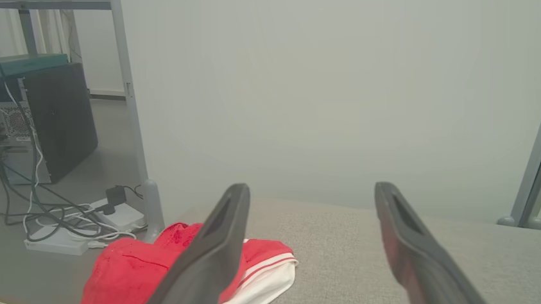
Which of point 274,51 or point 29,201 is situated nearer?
point 274,51

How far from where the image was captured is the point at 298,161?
805 mm

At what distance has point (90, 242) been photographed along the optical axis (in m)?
1.099

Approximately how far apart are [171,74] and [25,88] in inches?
34.65

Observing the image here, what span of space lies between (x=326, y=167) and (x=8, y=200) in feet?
4.327

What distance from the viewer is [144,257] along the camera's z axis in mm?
338

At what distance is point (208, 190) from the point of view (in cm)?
90.9

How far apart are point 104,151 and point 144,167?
3.982 ft

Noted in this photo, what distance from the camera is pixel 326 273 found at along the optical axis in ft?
1.174

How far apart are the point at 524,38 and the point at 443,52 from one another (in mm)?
162

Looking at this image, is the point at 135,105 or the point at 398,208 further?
the point at 135,105

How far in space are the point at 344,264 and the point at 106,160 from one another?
1756 mm

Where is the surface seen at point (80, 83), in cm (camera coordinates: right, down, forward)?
(-100.6, -36.3, 184.6)

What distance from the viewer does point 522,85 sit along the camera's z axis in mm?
604

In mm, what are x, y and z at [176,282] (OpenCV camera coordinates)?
(-20, 28, 69)

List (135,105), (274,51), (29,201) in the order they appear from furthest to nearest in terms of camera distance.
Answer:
1. (29,201)
2. (135,105)
3. (274,51)

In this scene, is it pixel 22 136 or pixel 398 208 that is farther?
pixel 22 136

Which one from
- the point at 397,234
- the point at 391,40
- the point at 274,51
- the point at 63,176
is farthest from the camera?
the point at 63,176

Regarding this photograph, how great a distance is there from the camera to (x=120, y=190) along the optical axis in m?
1.301

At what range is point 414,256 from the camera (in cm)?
7.1

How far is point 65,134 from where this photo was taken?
1.656m

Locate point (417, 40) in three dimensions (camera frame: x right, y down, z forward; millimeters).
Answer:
(311, -239, 639)

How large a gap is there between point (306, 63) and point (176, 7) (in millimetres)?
317
